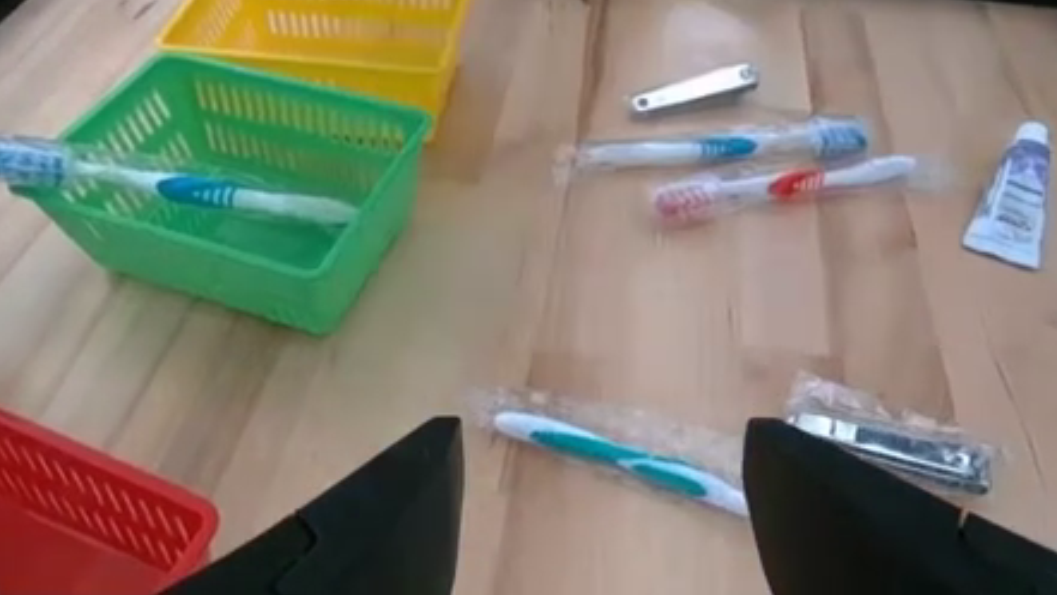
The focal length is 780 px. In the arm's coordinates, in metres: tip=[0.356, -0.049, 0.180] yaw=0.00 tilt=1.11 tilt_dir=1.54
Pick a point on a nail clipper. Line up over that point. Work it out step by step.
Nail clipper: pixel (892, 445)
Where the gripper would land: below the picture
Gap right in the picture ≈ 0.142 m
Gap up in the picture ≈ 0.120 m
Picture right, in the arm's axes = (cos(yaw), sin(yaw)) = (cos(0.00), sin(0.00)) = (1.000, 0.000)
Picture up, in the arm's axes = (-sin(yaw), cos(yaw)) = (0.000, 1.000)
Move = gap right × picture right + gap up × picture up = 0.142 × (1.000, 0.000) + 0.120 × (0.000, 1.000) = (0.142, 0.120) m
New position = tip + move = (0.356, -0.049) + (0.142, 0.120) = (0.498, 0.071) m
Distance to move = √(0.142² + 0.120²) = 0.186 m
Already lined up (within 0.02 m)? 0.186 ≥ 0.02, so no
